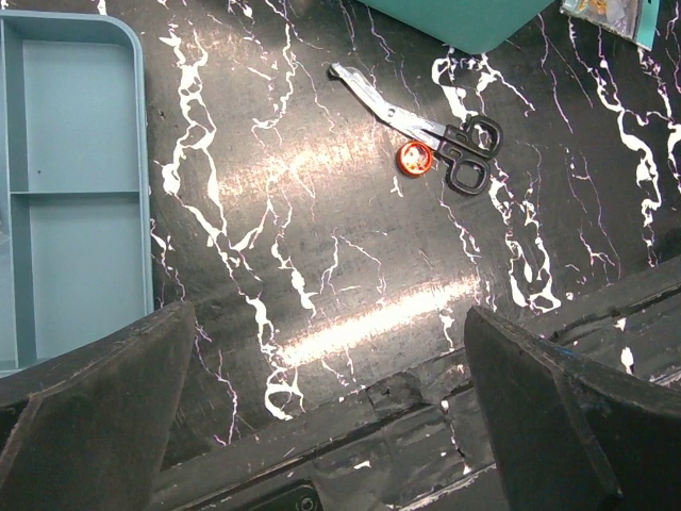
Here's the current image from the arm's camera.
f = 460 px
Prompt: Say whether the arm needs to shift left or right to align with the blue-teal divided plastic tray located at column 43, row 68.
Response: left

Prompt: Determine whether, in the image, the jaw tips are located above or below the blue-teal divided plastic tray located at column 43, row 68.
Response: below

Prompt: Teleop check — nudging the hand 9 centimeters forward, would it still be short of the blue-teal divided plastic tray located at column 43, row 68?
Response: yes

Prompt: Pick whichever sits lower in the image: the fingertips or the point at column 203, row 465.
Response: the point at column 203, row 465

